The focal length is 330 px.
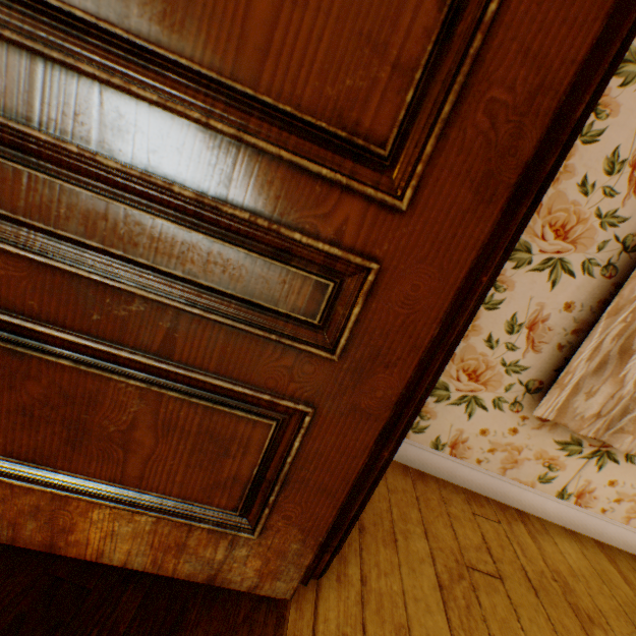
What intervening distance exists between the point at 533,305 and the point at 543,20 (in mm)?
1340

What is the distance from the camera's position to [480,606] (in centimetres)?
129

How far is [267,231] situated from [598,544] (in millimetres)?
2677

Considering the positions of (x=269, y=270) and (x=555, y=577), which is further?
(x=555, y=577)

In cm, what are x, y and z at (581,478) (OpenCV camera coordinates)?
(153, 93, 189)

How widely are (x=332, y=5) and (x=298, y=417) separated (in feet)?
2.72

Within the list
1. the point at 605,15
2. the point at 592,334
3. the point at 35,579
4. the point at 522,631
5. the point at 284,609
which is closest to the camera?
the point at 605,15

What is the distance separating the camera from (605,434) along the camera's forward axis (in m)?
1.72

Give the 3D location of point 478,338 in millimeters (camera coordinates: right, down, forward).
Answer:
(841, 107, 1703)

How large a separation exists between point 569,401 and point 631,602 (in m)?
1.03

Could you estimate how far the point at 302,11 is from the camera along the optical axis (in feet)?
1.80

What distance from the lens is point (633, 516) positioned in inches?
75.9

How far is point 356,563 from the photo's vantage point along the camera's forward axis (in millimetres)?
1264

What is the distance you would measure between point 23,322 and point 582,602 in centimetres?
241

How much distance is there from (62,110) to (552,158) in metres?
0.99

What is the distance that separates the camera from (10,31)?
0.55 meters

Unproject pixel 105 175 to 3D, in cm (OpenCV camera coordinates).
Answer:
(-41, -27, 63)

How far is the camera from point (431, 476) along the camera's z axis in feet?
6.36

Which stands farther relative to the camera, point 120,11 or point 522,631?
point 522,631

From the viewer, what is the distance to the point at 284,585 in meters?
1.04

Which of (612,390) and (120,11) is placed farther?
(612,390)

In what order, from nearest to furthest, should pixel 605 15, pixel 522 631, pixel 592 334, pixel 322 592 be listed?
pixel 605 15 → pixel 322 592 → pixel 522 631 → pixel 592 334

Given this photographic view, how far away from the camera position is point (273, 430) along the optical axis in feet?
2.73
